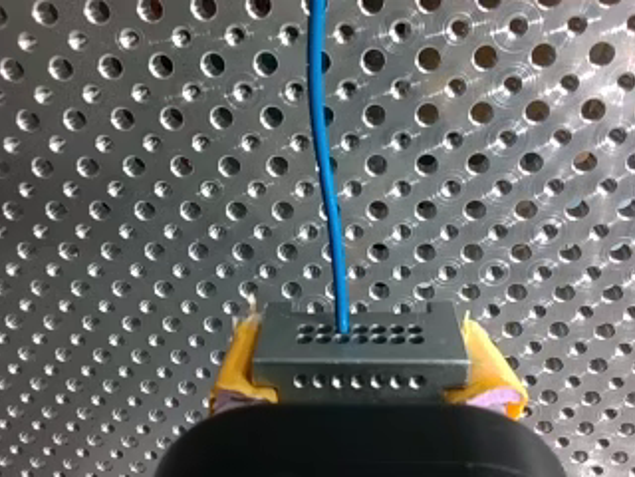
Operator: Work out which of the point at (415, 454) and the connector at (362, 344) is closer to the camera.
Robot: the point at (415, 454)
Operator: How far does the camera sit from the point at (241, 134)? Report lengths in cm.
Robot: 24.0 cm
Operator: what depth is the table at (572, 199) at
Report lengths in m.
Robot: 0.235 m
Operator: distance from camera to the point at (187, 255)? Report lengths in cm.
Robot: 27.1 cm
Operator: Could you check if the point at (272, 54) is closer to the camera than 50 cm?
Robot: yes
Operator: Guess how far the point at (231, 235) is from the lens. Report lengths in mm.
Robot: 263 mm
